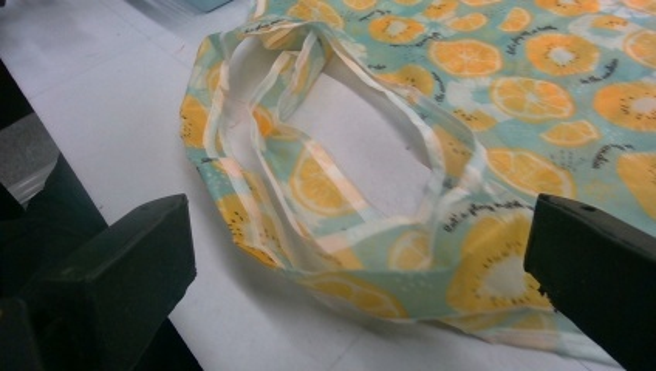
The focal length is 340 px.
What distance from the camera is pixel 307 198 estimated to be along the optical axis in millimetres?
180

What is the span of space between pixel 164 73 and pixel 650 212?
318 mm

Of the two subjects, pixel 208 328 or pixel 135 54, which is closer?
pixel 208 328

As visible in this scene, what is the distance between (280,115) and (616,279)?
6.98 inches

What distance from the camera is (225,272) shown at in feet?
0.54

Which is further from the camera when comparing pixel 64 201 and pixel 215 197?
pixel 64 201

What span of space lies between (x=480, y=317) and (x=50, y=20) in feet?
1.49

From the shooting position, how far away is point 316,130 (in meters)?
0.22

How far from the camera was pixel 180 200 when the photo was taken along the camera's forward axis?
0.08 m

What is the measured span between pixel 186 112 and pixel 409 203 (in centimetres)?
13.9

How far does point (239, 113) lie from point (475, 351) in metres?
0.20

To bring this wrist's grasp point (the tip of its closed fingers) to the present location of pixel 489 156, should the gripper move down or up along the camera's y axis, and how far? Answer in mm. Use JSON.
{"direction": "up", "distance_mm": 22}

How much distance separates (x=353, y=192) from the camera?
0.582 feet

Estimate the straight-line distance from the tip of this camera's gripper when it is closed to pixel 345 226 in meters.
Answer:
0.06

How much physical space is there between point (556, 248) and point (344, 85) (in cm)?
18.6

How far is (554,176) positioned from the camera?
6.74 inches

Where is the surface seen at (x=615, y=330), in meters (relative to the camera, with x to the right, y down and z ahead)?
(0.057, 0.029, 0.066)

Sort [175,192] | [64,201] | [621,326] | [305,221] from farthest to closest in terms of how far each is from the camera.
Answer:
[64,201] > [175,192] > [305,221] > [621,326]

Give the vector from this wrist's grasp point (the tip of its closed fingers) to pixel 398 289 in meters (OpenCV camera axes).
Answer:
(0.016, 0.030, 0.005)

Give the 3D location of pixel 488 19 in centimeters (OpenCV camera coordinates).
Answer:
(12.8, -13.2, 26.6)

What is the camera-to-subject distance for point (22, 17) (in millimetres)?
346

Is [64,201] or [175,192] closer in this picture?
[175,192]

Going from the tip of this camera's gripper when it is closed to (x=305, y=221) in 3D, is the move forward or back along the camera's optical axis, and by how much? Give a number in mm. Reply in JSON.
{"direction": "forward", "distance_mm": 58}

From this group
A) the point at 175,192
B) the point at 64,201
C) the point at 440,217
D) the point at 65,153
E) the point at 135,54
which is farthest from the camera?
the point at 64,201

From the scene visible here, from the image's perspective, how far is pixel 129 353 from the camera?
0.06 m

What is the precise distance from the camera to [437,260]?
12.3 centimetres

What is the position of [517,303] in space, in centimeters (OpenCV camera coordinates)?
(6.9, 4.3, 12.2)
